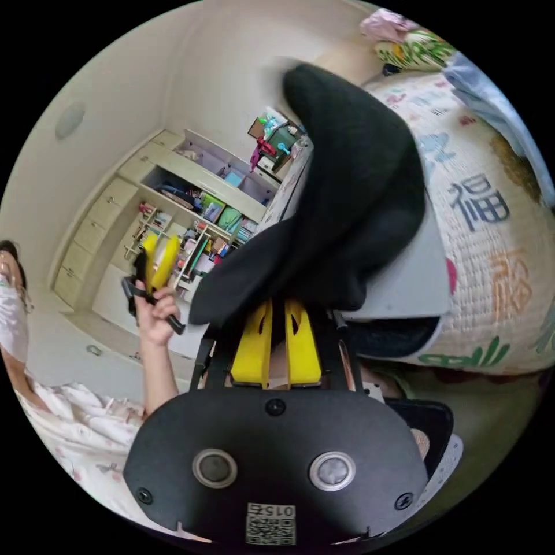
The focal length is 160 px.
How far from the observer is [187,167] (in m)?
2.48

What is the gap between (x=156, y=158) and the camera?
2.13 metres

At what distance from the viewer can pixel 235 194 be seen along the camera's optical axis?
9.906 feet

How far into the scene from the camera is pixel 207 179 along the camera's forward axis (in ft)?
8.90

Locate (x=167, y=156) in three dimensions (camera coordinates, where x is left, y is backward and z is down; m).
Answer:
(2.187, -2.241, -2.493)

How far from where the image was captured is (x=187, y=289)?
8.692 feet

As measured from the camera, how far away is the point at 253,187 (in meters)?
3.45

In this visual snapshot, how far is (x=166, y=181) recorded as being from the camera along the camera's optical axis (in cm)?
246.9

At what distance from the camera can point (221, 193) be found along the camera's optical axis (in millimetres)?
2860

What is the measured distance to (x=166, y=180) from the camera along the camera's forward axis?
246.5 cm
